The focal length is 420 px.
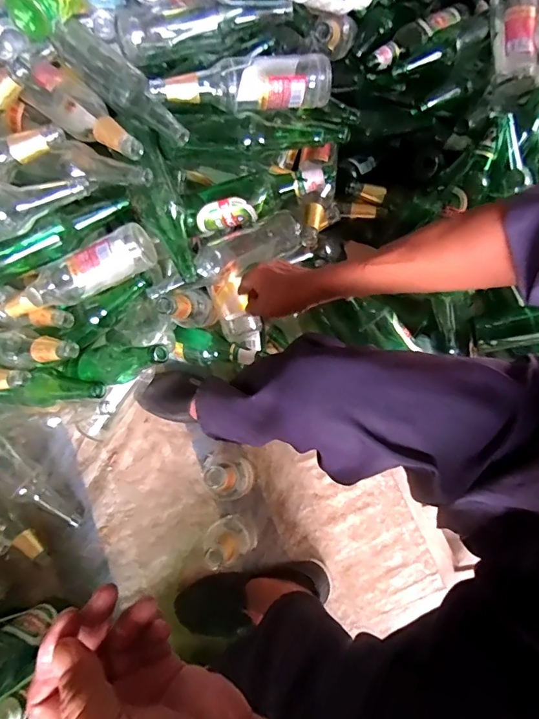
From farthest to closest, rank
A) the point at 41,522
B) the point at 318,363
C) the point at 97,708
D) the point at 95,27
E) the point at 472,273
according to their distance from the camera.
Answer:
the point at 41,522 → the point at 95,27 → the point at 472,273 → the point at 318,363 → the point at 97,708

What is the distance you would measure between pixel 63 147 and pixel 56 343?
0.903ft

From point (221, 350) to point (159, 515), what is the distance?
31.8 centimetres

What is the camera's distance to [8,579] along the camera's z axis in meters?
0.74

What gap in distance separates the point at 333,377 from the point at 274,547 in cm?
50.6

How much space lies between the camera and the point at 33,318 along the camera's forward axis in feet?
2.18

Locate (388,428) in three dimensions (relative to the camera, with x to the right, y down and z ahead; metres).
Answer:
(0.101, 0.058, 0.356)

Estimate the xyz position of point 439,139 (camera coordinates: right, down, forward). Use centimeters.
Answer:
(32.4, -41.8, 80.3)

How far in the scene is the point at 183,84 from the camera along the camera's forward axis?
599mm

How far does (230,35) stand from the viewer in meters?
0.64

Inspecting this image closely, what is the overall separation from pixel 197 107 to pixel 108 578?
31.02 inches

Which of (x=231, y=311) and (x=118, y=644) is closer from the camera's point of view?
(x=118, y=644)

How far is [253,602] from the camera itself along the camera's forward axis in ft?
2.15

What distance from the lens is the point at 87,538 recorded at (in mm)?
754

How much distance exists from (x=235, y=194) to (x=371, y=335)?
33.3 centimetres

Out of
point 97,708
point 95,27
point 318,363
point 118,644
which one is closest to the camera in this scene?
point 97,708

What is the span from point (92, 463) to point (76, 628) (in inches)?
23.22

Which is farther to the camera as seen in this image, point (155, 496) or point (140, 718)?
point (155, 496)

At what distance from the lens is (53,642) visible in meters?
0.23

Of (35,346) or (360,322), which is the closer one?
(35,346)

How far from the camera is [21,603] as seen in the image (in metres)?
0.73

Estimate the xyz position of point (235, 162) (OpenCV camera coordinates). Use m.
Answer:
(-0.054, -0.315, 0.676)

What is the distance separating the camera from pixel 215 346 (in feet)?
2.47
